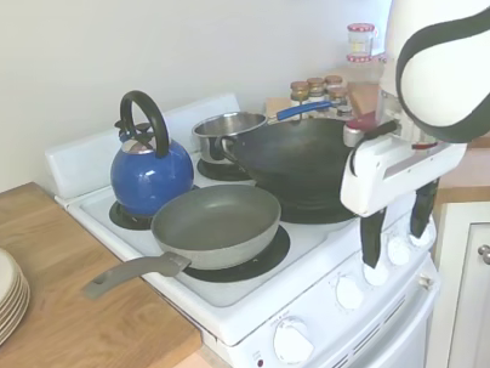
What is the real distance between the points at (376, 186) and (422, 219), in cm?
15.2
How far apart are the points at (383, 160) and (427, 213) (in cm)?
16.4
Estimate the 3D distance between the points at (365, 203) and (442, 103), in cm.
17.3
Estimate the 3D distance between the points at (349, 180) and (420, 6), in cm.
19.1
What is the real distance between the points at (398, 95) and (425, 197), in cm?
17.1
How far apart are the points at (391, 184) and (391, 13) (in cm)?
18.5
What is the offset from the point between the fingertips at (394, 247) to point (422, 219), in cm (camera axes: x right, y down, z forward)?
3.7, -3.6, 0.1
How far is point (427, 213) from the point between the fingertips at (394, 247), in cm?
6.2
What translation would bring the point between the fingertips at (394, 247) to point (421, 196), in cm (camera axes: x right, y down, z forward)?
3.2, -6.8, -0.7
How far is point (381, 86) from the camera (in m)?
0.529
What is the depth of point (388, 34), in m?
0.503
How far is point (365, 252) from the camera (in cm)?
60.0
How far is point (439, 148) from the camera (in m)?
0.575
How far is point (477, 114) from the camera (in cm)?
36.4
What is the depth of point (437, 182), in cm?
61.0
